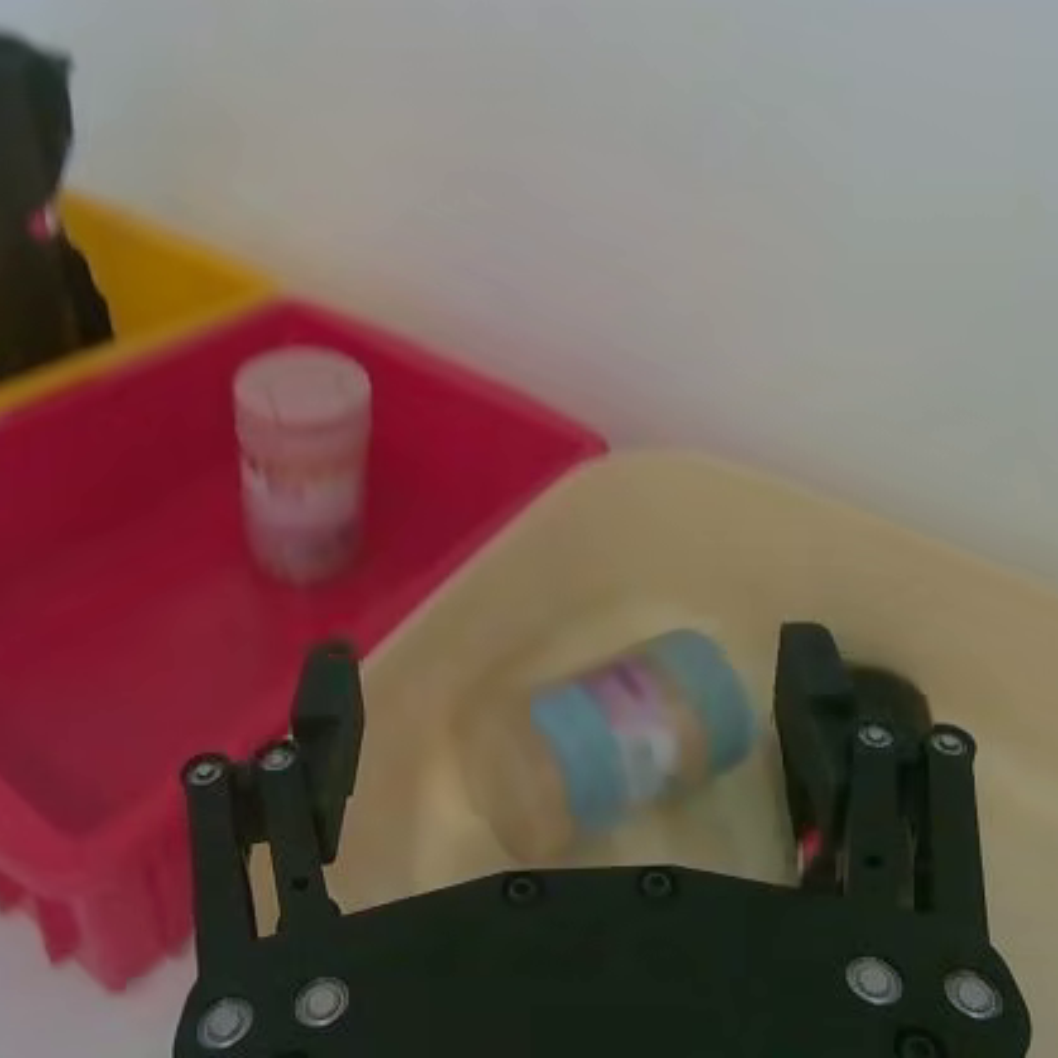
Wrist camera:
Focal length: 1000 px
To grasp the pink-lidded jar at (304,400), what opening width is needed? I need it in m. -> Just about 0.044 m.
